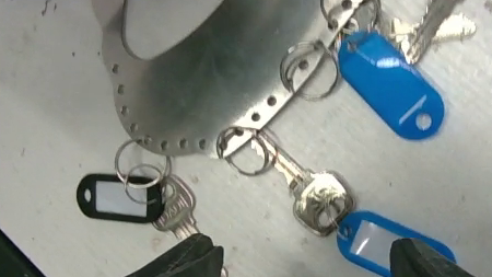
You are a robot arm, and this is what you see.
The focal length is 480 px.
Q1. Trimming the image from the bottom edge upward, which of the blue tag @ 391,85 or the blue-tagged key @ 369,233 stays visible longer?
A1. The blue tag.

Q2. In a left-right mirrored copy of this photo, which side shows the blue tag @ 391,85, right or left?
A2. Left.

